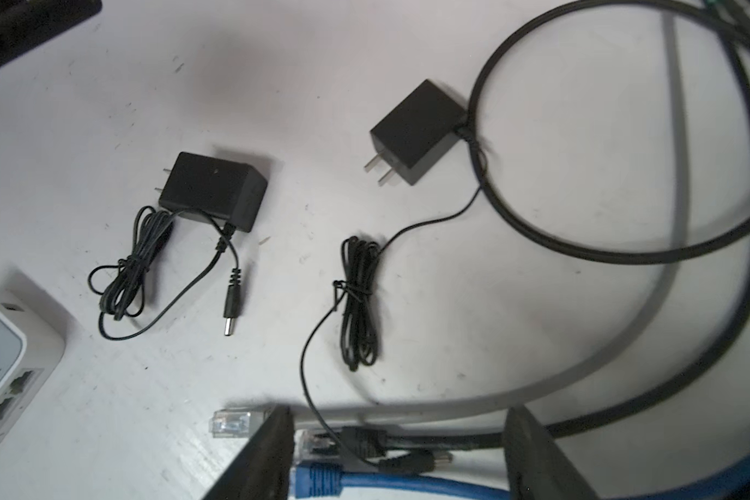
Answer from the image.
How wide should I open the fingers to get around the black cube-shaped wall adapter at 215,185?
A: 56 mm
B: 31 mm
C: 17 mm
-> B: 31 mm
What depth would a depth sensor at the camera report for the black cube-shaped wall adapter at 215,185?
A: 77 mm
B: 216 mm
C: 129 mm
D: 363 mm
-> B: 216 mm
